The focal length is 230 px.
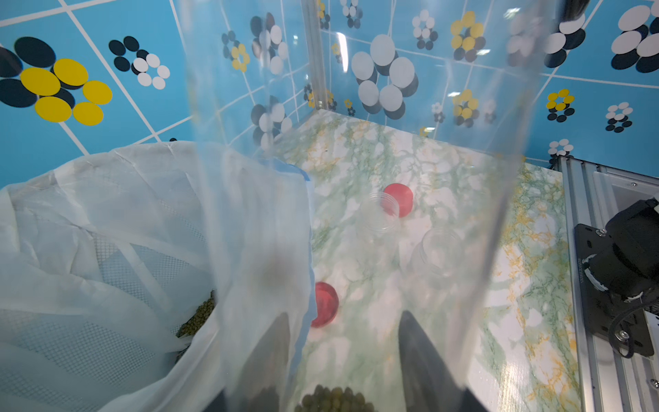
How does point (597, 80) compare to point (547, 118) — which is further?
point (547, 118)

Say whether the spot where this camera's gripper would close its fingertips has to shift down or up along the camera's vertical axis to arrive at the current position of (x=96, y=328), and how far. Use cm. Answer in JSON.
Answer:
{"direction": "down", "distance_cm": 8.2}

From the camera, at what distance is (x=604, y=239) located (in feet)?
1.401

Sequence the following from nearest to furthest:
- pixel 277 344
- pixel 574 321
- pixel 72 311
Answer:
pixel 277 344
pixel 72 311
pixel 574 321

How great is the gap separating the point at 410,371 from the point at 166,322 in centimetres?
38.1

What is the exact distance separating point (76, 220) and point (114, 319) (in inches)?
4.50

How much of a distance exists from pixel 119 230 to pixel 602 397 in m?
0.615

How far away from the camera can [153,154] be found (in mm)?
227

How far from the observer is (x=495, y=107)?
0.583 metres

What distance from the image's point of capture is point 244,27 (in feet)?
1.632

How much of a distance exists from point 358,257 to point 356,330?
0.395ft

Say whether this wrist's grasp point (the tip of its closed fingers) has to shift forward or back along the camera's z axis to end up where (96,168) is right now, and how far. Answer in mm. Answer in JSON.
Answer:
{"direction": "forward", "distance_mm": 124}

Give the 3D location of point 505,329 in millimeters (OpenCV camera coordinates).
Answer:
(250, 193, 348)

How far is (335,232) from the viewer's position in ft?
1.537

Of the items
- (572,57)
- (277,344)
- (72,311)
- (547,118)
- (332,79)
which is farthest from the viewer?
(332,79)

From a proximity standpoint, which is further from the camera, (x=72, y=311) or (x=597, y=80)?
(x=597, y=80)

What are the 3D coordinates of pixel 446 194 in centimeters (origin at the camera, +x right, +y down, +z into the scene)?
(24.8, 0.2, 53.9)

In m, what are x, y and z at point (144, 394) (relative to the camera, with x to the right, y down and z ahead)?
(-0.085, 0.081, 0.100)

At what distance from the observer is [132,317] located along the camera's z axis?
0.279 meters

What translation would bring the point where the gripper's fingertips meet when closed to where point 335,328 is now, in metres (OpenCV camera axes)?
(-0.007, 0.141, 0.253)

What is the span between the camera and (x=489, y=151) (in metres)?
0.631

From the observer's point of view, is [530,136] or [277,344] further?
[530,136]

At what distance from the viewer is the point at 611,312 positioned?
0.341 metres

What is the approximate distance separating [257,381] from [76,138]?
0.522m

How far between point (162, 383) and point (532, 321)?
18.24 inches

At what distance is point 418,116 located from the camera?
26.66 inches

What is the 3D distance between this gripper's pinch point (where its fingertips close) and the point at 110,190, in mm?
274
